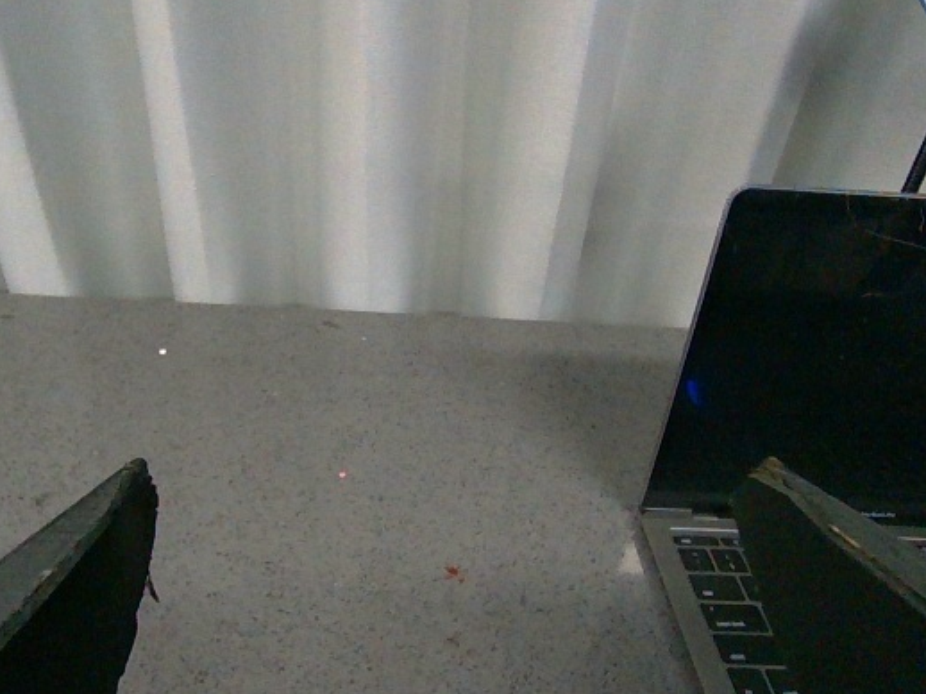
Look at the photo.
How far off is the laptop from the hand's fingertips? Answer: 35.8 cm.
